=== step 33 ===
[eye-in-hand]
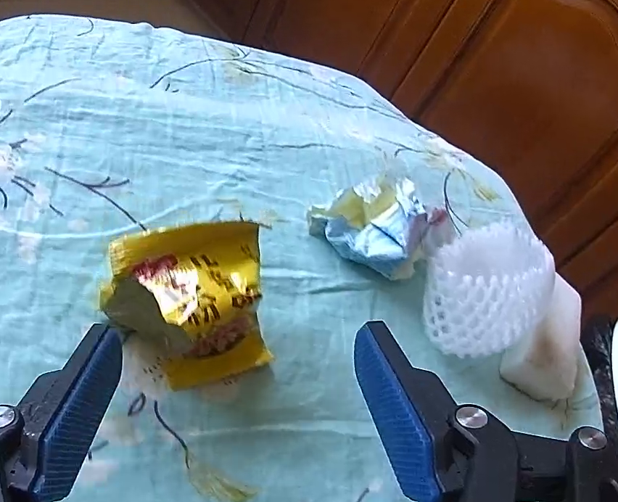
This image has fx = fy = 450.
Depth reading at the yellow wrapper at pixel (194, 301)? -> The camera is 0.142 metres from the yellow wrapper at pixel (194, 301).
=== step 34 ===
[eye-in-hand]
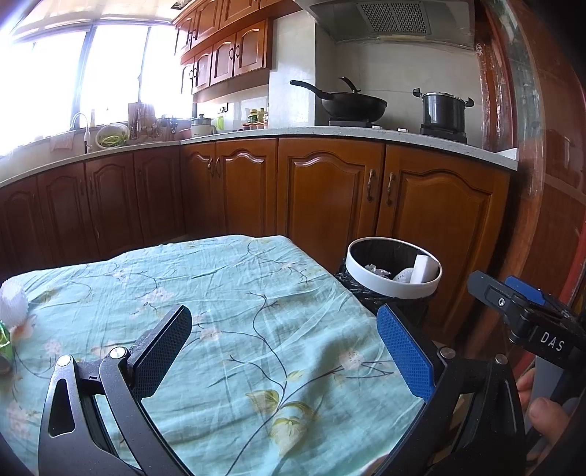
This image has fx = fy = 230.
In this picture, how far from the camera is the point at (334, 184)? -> About 0.810 metres from the camera.
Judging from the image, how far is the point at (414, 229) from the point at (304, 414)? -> Approximately 0.697 metres.
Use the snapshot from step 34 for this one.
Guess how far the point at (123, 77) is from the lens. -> Approximately 1.305 metres.
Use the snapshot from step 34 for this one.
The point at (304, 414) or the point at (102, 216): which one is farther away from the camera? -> It's the point at (102, 216).
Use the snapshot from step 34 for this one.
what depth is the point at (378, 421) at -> Roughly 0.146 metres from the viewpoint.
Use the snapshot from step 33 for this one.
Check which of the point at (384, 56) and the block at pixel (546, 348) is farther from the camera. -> It would be the point at (384, 56).
